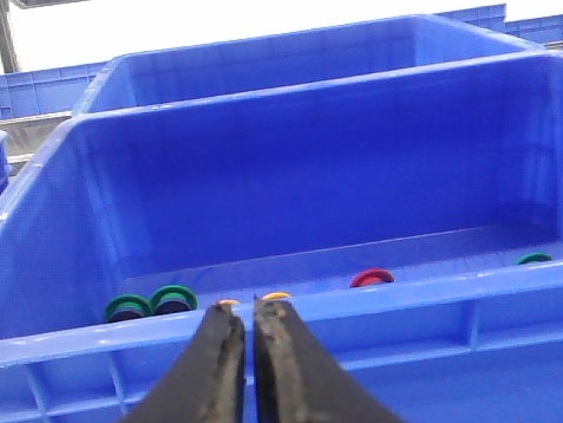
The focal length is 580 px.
Prompt: Report the depth value at the spot at x=451, y=235. Use inches. Format: JSON
Response: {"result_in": 22.0}

Prompt: Report the depth value at the spot at x=211, y=356. Use inches. Format: JSON
Response: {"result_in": 3.6}

Prompt: Report the depth value at the spot at x=167, y=114. Use inches. Format: JSON
Response: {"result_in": 19.0}

Prompt: Report the depth value at the spot at x=196, y=414. Use inches. Format: JSON
Response: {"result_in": 2.9}

Prompt: Report the depth value at the spot at x=340, y=167. Use inches. Format: JSON
Response: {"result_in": 20.6}

Prompt: Report the depth value at the spot at x=323, y=173. Use inches. Format: JSON
Response: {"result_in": 20.6}

